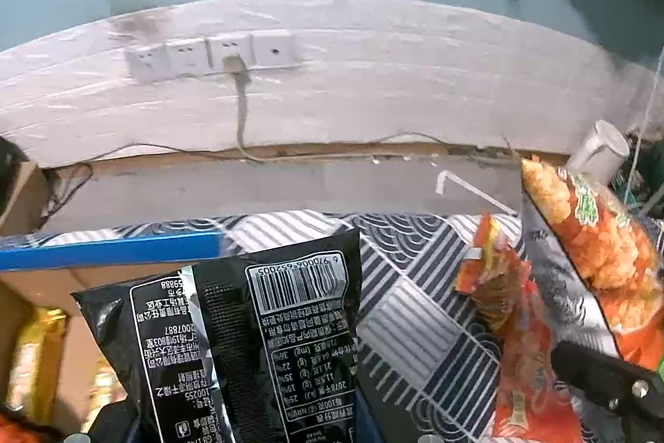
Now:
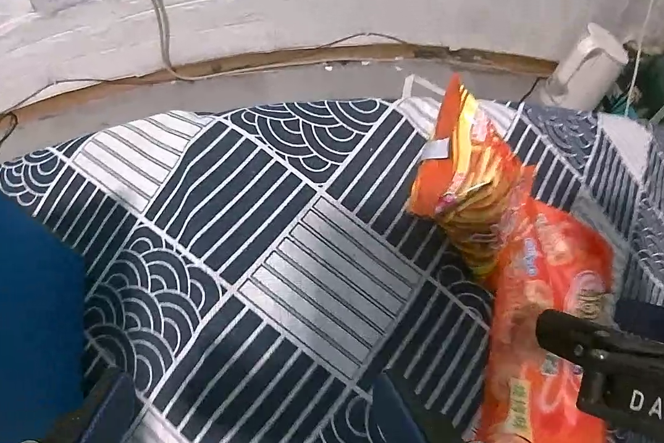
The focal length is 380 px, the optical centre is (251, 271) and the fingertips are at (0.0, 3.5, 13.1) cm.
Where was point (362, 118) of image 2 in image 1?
[428, 229]
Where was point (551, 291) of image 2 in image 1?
[538, 338]
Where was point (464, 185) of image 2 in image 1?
[488, 275]
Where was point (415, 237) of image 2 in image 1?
[456, 305]
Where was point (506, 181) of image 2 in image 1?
[512, 273]
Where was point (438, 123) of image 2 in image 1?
[475, 236]
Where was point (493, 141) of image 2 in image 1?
[506, 249]
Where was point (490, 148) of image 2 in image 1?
[504, 254]
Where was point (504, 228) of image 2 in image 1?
[510, 300]
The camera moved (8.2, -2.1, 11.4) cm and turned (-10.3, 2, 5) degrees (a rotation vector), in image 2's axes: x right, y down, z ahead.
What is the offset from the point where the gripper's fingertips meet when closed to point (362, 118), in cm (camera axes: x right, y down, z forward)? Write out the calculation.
Match in image 1: (428, 229)
Lens distortion: too large to triangulate
Estimated depth ≈ 20.1 cm
Right of the camera ≈ 6.4 cm
Down from the camera ≈ -8.9 cm
From the fingertips = (right, down, depth) - fingertips = (6.4, -8.9, 20.1) - (0.0, 3.5, 13.1) = (6.4, -12.4, 7.0) cm
If I closed now, would that point be between the fingertips? no
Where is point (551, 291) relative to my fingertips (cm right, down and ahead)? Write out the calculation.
Match in image 1: (538, 338)
Lens distortion: too large to triangulate
Estimated depth ≈ 16.2 cm
Right of the camera ≈ 16.7 cm
Down from the camera ≈ 1.1 cm
From the fingertips = (right, down, depth) - fingertips = (16.7, 1.1, 16.2) - (0.0, 3.5, 13.1) = (16.7, -2.4, 3.1) cm
If I closed now, would that point be between the fingertips? no
